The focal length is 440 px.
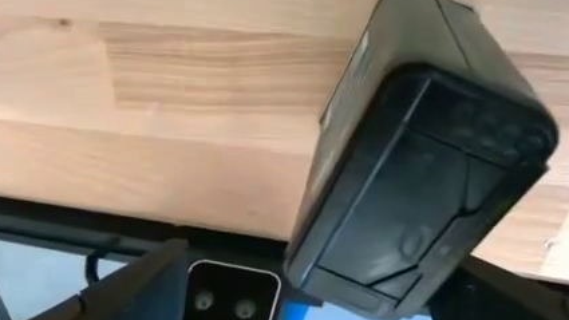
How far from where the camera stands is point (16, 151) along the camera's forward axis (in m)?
0.206

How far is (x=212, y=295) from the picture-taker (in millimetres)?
182

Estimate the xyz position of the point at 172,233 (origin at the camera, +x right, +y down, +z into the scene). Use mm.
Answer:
(-56, 36, 211)

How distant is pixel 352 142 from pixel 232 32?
0.095 metres

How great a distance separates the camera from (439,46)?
0.080 meters

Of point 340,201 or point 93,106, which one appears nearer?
point 340,201

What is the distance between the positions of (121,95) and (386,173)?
0.135 metres

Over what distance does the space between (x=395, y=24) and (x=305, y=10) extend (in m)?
0.057

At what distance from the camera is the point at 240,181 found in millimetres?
190

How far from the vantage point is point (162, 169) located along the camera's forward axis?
19.4cm

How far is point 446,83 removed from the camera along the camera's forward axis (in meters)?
0.069

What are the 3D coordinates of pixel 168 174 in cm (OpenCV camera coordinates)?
(-5.3, 0.7, 19.5)

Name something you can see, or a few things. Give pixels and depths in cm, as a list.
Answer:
- dark pepper tin (418, 149): 7.4 cm

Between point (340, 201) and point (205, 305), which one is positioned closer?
point (340, 201)

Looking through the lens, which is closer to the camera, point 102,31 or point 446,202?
point 446,202

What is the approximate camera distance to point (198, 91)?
17.1 centimetres

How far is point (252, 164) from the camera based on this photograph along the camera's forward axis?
7.23 inches

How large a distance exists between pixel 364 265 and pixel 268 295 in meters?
0.104
